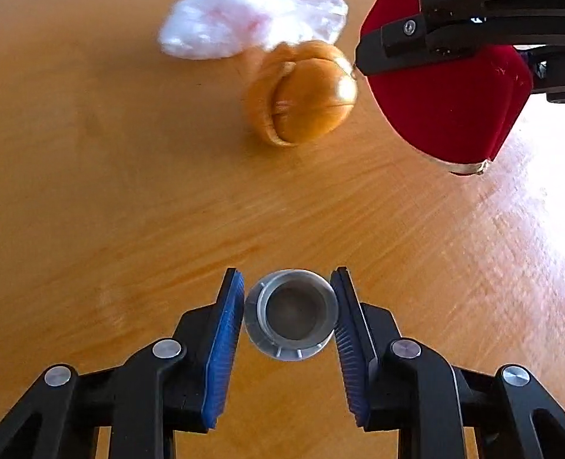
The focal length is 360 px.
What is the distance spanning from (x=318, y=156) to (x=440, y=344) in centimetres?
13.1

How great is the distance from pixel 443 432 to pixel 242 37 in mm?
242

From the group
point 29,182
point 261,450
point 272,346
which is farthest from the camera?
point 29,182

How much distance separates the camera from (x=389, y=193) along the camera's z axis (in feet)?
0.70

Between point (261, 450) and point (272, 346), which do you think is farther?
point (261, 450)

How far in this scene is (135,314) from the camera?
0.16 meters

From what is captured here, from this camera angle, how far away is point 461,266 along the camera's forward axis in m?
0.20

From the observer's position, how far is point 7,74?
21.2 centimetres

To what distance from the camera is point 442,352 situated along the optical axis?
175mm

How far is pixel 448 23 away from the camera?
8.4 cm

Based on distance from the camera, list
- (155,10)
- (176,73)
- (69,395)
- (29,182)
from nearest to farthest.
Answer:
(69,395)
(29,182)
(176,73)
(155,10)

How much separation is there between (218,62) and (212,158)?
0.283 feet

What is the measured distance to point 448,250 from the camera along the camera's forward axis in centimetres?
20.2

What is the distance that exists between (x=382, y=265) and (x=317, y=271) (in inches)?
1.46

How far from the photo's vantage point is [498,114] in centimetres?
10.0

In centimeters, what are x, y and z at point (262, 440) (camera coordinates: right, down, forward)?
(-1.0, 9.7, 14.6)

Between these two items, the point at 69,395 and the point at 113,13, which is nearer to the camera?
the point at 69,395

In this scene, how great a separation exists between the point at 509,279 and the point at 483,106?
14.6 centimetres

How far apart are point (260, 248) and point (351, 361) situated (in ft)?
0.35

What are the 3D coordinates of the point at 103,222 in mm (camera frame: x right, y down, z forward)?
(-96, -3, 179)

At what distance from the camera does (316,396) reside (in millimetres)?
158

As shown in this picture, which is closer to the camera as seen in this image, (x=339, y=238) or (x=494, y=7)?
(x=494, y=7)

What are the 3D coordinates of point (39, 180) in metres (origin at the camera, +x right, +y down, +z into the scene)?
(-0.147, -0.027, 0.182)
